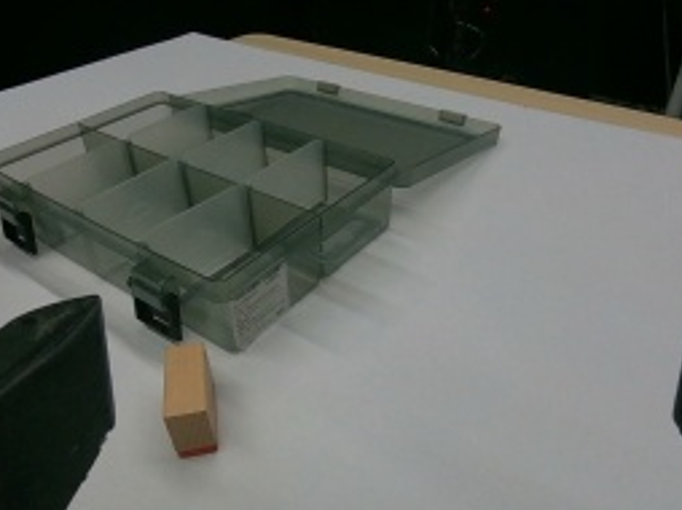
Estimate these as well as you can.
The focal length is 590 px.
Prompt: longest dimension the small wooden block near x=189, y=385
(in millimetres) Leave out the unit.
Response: 40

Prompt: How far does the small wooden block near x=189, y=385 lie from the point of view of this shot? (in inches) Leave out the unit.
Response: 8.2

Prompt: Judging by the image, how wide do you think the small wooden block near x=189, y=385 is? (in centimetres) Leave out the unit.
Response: 1.7

